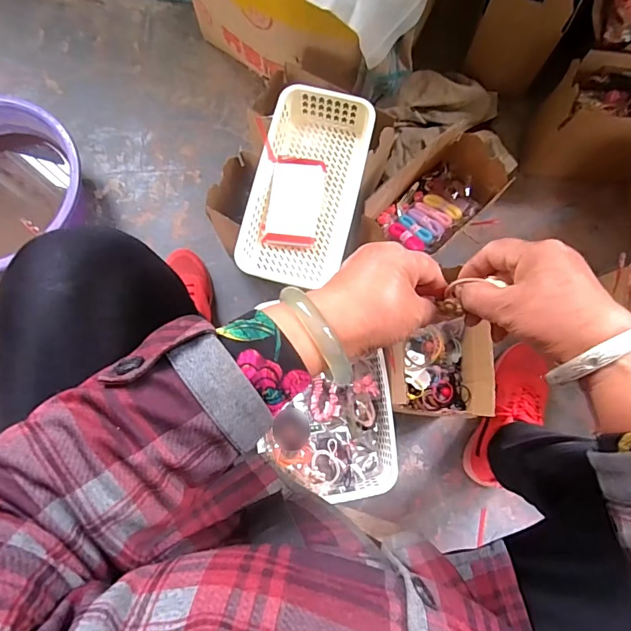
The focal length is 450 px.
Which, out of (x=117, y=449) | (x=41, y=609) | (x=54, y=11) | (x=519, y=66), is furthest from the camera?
(x=54, y=11)

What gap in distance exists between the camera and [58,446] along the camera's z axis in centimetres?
23.8

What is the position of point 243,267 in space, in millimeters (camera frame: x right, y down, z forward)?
(-90, -60, 559)

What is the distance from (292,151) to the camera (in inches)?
24.70

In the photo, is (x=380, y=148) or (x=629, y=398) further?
(x=380, y=148)

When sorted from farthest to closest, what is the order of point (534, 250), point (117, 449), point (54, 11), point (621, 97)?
point (54, 11) → point (621, 97) → point (534, 250) → point (117, 449)

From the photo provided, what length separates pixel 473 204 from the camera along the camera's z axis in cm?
70.0

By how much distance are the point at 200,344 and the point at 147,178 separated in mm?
660

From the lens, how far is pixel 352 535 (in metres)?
0.331

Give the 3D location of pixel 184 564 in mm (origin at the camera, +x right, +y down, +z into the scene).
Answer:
(-64, 123, 220)

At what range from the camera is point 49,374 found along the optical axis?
30.4cm

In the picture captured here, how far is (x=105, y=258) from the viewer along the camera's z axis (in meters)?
0.309

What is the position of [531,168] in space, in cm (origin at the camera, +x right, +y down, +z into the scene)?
(39.4, -26.8, 81.5)

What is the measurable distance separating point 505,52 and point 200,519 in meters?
0.844

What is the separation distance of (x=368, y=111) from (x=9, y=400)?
1.683ft

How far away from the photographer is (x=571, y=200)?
0.831m

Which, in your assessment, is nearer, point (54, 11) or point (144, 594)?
point (144, 594)

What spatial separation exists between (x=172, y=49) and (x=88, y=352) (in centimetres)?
78.5

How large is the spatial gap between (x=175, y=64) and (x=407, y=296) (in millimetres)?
814

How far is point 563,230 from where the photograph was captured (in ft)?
2.770

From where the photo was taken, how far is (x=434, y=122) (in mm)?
788

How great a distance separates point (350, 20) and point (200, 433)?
570 millimetres

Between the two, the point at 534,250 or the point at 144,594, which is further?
the point at 534,250
